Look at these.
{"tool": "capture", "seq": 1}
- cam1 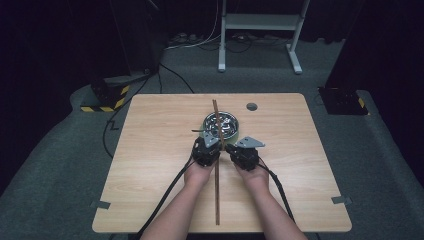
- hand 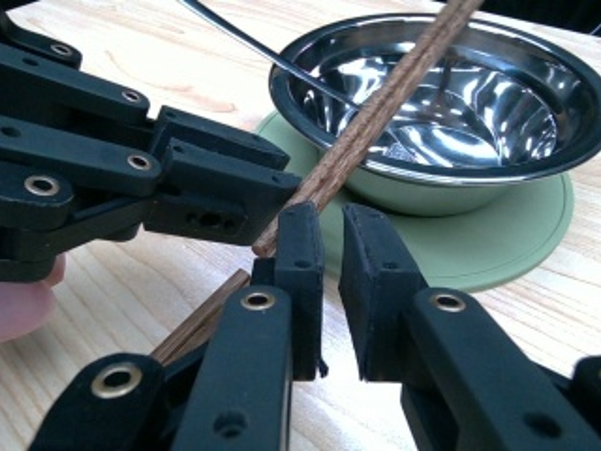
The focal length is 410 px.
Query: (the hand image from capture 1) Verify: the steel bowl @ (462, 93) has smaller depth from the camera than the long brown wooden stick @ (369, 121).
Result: no
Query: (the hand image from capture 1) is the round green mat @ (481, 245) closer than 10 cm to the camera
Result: no
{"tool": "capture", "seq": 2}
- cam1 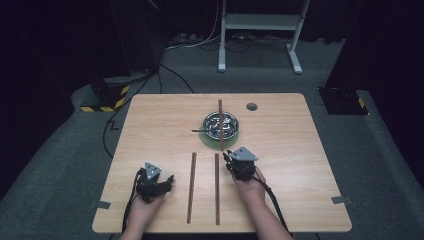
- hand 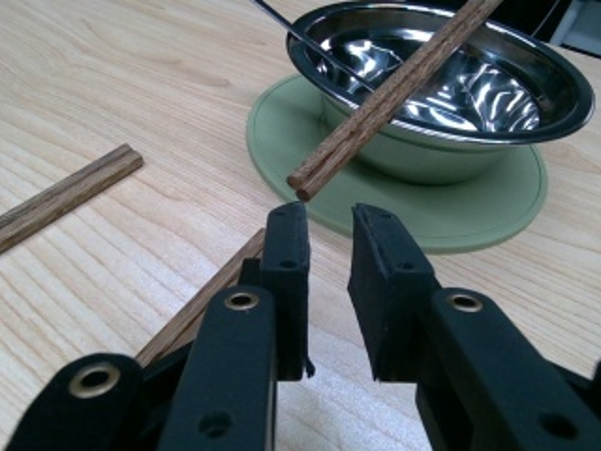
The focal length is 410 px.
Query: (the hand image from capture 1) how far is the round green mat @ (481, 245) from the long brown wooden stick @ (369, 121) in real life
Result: 7.9 cm
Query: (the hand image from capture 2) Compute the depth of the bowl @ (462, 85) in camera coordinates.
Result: 22.5 cm
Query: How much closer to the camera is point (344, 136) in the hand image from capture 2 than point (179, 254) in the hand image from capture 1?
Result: 5.1 cm
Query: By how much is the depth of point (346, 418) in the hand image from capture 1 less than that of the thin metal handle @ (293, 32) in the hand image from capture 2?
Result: 5.3 cm
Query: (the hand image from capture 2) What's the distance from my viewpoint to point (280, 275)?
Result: 6.9 cm
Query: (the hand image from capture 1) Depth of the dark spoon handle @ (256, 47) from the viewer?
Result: 17.4 cm
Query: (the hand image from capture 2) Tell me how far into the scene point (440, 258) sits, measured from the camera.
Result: 17.2 cm
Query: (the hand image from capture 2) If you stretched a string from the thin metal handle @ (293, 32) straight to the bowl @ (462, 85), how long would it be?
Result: 10.2 cm
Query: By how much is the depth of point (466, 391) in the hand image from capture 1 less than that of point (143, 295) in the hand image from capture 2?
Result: 9.3 cm
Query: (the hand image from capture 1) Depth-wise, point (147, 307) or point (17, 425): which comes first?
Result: point (17, 425)
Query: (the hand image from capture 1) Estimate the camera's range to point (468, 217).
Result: 17.9 cm
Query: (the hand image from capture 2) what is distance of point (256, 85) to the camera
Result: 25.5 cm
